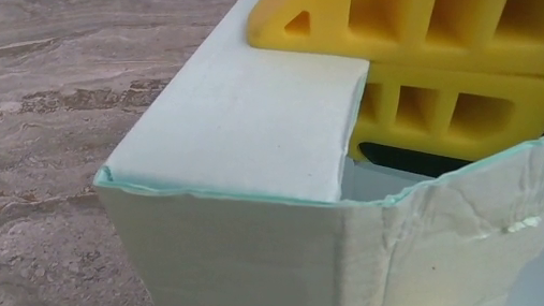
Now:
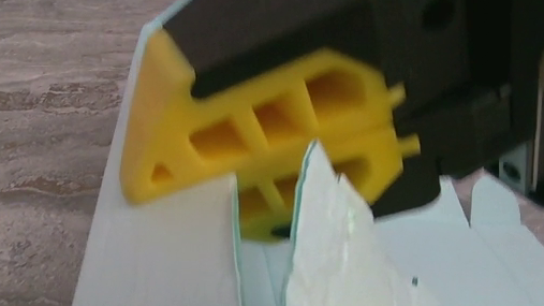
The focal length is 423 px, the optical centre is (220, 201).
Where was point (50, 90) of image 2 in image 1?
[131, 88]
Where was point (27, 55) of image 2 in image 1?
[111, 50]
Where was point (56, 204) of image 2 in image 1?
hidden
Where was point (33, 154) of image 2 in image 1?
hidden
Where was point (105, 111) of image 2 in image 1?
hidden
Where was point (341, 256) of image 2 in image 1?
moved
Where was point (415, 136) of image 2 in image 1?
moved
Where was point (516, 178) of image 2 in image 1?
out of view
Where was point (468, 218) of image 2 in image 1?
out of view
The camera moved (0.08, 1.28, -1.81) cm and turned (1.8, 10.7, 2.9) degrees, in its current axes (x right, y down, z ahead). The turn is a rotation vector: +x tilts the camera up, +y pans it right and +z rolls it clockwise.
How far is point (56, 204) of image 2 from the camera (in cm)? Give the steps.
In image 1: hidden, so can't triangulate
Depth ≈ 20.5 cm
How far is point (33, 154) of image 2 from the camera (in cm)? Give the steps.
In image 1: hidden, so can't triangulate
Depth ≈ 23.3 cm
